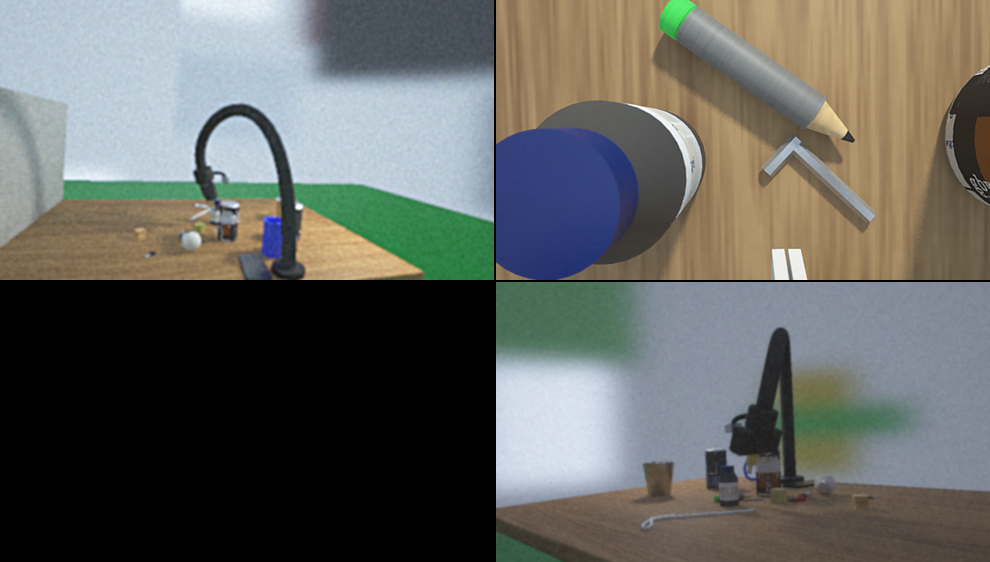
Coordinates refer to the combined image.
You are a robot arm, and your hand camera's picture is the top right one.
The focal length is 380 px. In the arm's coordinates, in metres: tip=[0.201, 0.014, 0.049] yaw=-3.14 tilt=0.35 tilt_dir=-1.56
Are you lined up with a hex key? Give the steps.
Hex key: at (820, 173)
Where the gripper would land: (768, 204)
Error right in the picture ≈ 0.022 m
Error up in the picture ≈ 0.014 m
Picture right, in the arm's axes = (cos(yaw), sin(yaw)) = (cos(-3.14), sin(-3.14)) = (-1.000, -0.002)
Picture up, in the arm's axes = (-sin(yaw), cos(yaw)) = (0.002, -1.000)
Move = error right × picture right + error up × picture up = 0.022 × (-1.000, -0.002) + 0.014 × (0.002, -1.000) = (-0.022, -0.014) m
Goal = tip + move = (0.201, 0.014) + (-0.022, -0.014) = (0.179, 0.000) m
Length of the move = √((-0.022)² + (-0.014)²) = 0.026 m
Lined up (within 0.02 m)? 0.026 ≥ 0.02, so no
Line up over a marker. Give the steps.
Marker: at (750, 68)
Where the gripper would land: (768, 204)
Error right in the picture ≈ -0.008 m
Error up in the picture ≈ 0.057 m
Picture right, in the arm's axes = (cos(yaw), sin(yaw)) = (cos(-3.14), sin(-3.14)) = (-1.000, -0.002)
Picture up, in the arm's axes = (-sin(yaw), cos(yaw)) = (0.002, -1.000)
Move = error right × picture right + error up × picture up = -0.008 × (-1.000, -0.002) + 0.057 × (0.002, -1.000) = (0.008, -0.057) m
Goal = tip + move = (0.201, 0.014) + (0.008, -0.057) = (0.209, -0.043) m
Length of the move = √(0.008² + (-0.057)²) = 0.058 m
Lined up before the move (within 0.02 m)? 0.058 ≥ 0.02, so no
